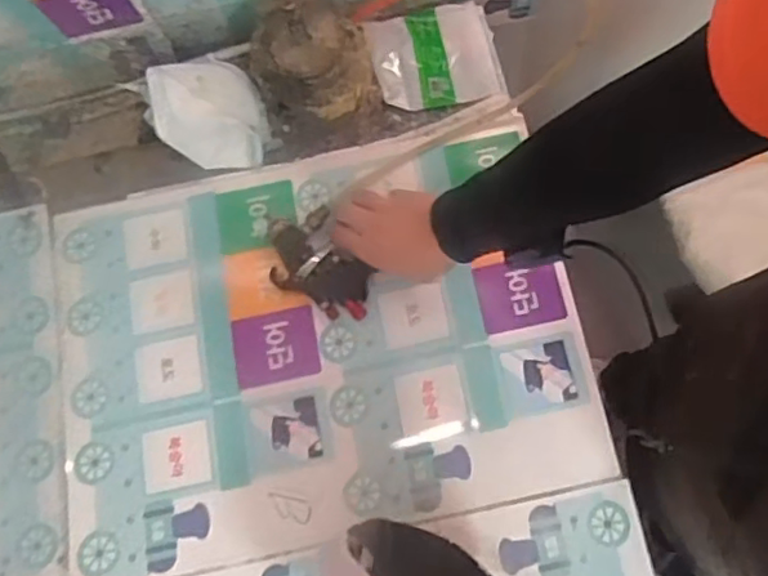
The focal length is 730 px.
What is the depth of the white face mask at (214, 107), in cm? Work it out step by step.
Edge pixels: (148, 114), (266, 114)
Physical span ≈ 13.3 cm
Span in the image = 266 - 148 = 118 px
Depth = focal length × physical span / span in the image = 730 × 13.3 / 118 = 82.3 cm
